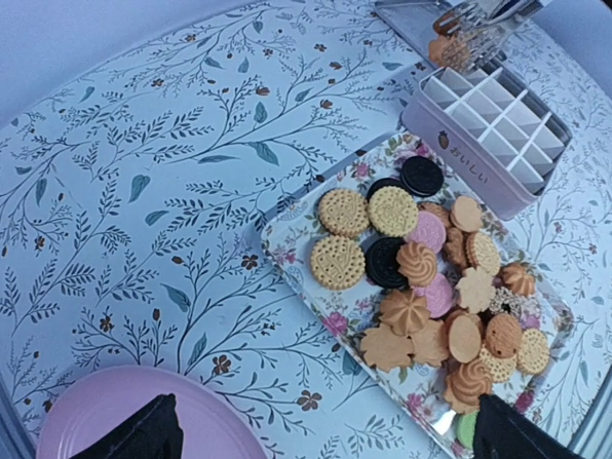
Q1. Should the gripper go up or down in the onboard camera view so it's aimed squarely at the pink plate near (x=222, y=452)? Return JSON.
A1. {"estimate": "down"}

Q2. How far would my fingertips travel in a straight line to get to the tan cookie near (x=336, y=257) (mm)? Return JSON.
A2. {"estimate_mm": 205}

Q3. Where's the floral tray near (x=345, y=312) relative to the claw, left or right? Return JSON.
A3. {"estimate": "right"}

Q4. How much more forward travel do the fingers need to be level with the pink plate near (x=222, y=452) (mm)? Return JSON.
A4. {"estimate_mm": 74}

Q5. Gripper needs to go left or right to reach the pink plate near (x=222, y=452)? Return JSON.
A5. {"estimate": "left"}

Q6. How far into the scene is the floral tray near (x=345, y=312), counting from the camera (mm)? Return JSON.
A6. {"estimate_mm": 291}

